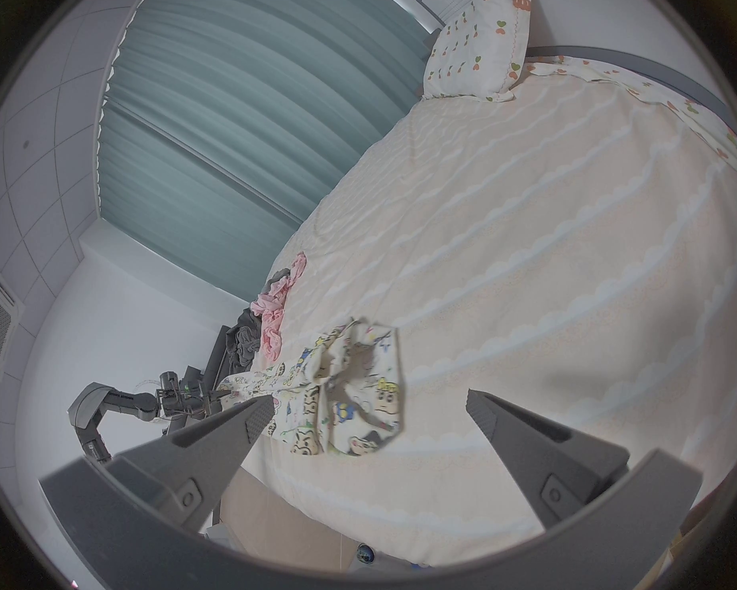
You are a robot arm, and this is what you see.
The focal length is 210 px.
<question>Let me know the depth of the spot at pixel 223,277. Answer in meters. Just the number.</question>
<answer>2.229</answer>
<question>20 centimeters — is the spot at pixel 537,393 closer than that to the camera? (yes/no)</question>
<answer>Yes</answer>
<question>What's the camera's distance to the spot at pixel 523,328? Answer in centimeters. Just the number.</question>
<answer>15.8</answer>
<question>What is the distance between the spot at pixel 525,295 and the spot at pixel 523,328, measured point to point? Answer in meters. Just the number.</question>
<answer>0.033</answer>
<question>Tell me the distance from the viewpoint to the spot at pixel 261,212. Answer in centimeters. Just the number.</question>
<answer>160.5</answer>
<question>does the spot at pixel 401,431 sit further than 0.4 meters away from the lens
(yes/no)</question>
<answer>No</answer>
